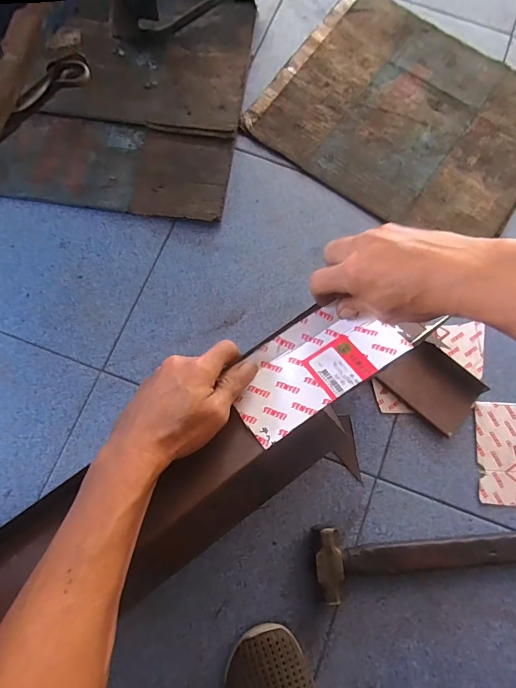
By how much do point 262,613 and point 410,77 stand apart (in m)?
0.84

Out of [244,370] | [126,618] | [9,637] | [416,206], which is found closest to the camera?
[9,637]

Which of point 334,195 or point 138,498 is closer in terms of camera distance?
point 138,498

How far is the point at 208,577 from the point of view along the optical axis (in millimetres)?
486

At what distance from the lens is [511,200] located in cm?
61.6

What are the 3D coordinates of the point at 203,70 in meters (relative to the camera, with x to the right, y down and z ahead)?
(-0.089, -0.450, 0.676)

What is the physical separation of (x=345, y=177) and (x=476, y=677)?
2.304 feet

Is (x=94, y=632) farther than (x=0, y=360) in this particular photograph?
No

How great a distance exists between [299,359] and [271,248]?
0.28 meters

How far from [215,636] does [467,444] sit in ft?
1.33

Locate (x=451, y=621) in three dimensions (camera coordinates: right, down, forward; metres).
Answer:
(0.241, 0.345, 0.471)

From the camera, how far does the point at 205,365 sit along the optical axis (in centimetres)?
33.2

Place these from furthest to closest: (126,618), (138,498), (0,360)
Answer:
1. (0,360)
2. (126,618)
3. (138,498)

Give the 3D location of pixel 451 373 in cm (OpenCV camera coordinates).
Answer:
(26.6, 4.2, 53.4)

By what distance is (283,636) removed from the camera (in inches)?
17.51

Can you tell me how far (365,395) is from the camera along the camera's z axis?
54.1cm

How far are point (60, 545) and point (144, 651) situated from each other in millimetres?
320

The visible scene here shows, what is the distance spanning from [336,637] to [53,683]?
37.9 centimetres

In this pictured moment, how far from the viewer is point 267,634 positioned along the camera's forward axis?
0.44m

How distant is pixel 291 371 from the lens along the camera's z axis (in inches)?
14.32

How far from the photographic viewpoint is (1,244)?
0.60 m

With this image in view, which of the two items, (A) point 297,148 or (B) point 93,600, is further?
(A) point 297,148

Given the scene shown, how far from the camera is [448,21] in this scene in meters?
0.73
